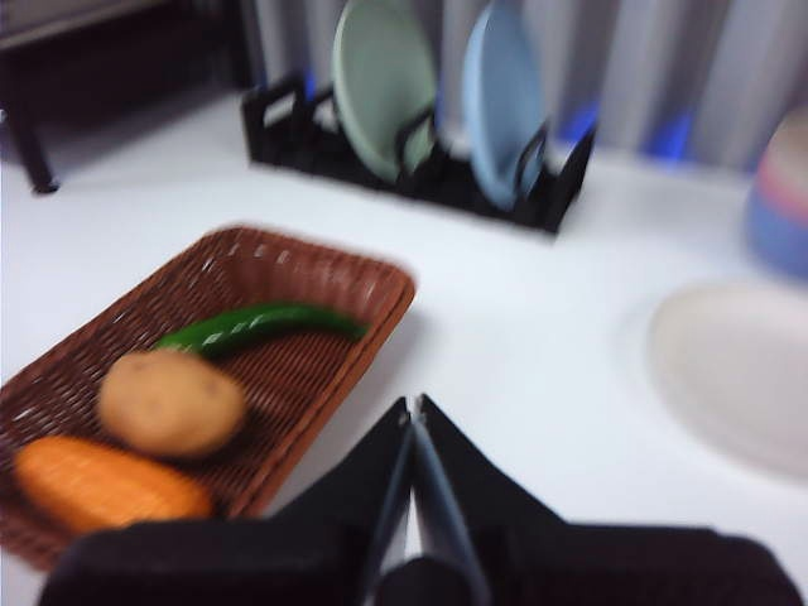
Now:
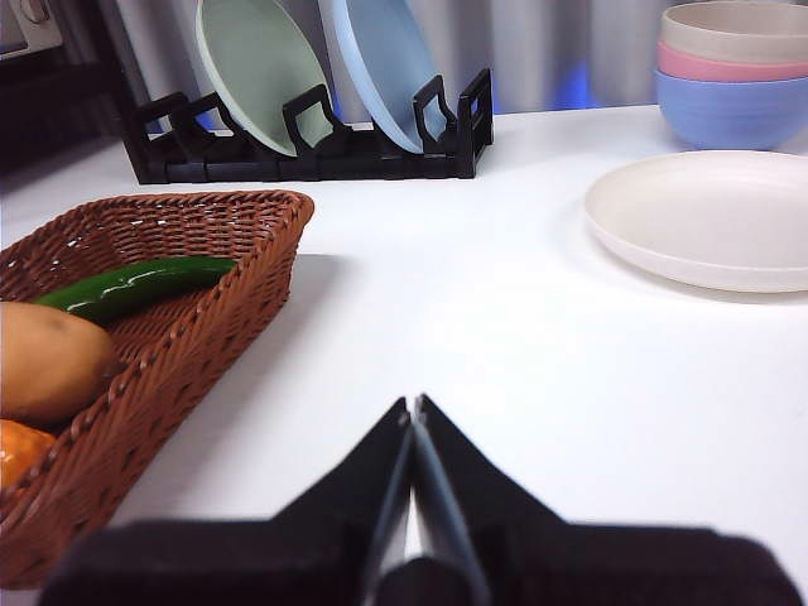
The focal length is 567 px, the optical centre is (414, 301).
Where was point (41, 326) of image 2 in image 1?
[198, 388]
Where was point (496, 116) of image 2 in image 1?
[591, 154]
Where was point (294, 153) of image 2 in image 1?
[395, 174]
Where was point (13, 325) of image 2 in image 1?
[180, 385]
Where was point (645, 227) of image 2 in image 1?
[703, 352]
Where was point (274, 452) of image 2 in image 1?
hidden
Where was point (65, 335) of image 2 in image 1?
[214, 399]
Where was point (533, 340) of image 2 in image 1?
[580, 457]
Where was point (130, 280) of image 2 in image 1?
[256, 319]
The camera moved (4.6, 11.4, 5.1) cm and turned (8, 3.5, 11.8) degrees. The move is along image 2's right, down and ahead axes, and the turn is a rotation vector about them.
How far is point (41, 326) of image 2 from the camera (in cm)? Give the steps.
Match in image 1: (198, 388)
Lens distortion: small
Without the rotation = (198, 388) rotated by (-8, -3.5, -11.8) degrees = (181, 524)
Shift in y = 524 − 326 = 198 px
Pixels from centre = 524 − 301 = 223 px
Depth = (focal length × move down − pixels from centre × move ahead) / shift = (567 × 11.4 − 223 × 5.1) / 198 = (6463.8 − 1137.3) / 198 = 5326.5 / 198 = 26.9 cm
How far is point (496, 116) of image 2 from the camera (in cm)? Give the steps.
Match in image 1: (591, 154)
Lens distortion: small
Without the rotation = (591, 154) rotated by (-8, -3.5, -11.8) degrees = (525, 209)
Shift in y = 209 − 116 = 93 px
Pixels from centre = 209 − 301 = -92 px
Depth = (focal length × move down − pixels from centre × move ahead) / shift = (567 × 11.4 − (-92) × 5.1) / 93 = (6463.8 − (-469.2)) / 93 = 6933 / 93 = 74.5 cm
